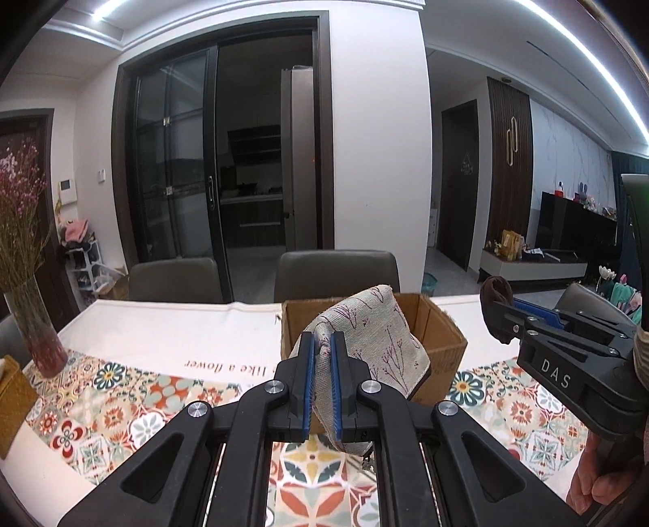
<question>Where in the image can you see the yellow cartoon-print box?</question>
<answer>not in this picture</answer>
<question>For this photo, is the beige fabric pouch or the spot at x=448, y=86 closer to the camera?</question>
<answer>the beige fabric pouch</answer>
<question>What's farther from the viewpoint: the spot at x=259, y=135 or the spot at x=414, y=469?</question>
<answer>the spot at x=259, y=135</answer>
